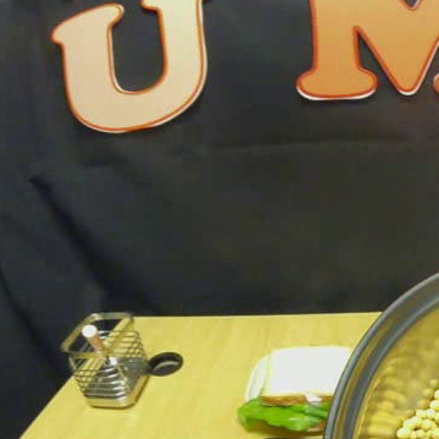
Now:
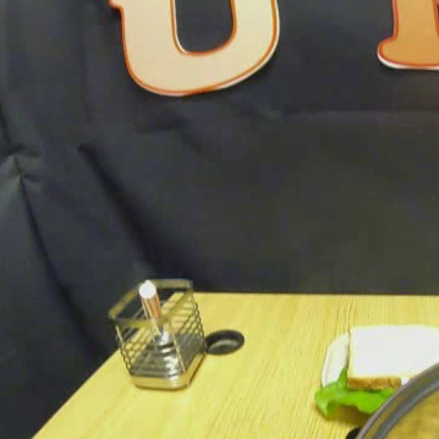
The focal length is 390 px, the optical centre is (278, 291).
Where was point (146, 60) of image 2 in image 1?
[86, 98]
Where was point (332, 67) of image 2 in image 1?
[255, 101]
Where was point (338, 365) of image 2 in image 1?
[258, 384]
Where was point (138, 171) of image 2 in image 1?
[84, 204]
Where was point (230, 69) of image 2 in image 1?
[162, 106]
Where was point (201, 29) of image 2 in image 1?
[135, 67]
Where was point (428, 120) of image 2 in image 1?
[348, 148]
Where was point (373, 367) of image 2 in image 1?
[285, 386]
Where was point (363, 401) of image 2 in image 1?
[274, 416]
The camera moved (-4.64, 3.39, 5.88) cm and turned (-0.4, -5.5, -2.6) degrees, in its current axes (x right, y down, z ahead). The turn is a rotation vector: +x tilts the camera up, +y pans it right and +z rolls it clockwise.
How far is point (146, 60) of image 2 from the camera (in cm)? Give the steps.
Same point in image 1: (86, 98)
Lens distortion: too large to triangulate
Depth: about 51.1 cm
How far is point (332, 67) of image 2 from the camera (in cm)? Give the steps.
Same point in image 1: (255, 101)
Lens distortion: too large to triangulate
Depth: about 48.0 cm
